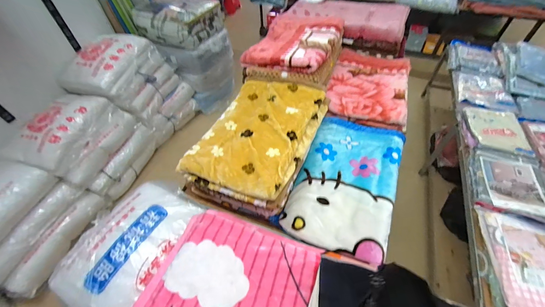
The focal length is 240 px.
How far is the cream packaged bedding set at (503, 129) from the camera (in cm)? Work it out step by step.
Edge pixels: (462, 108), (535, 156)
Real span ≈ 44.2 cm
Span in the image = √((535 − 462)² + (156 − 108)²) = 87 px
Distance = focal length × real span / span in the image = 240 × 44.2 / 87 = 121.9 cm
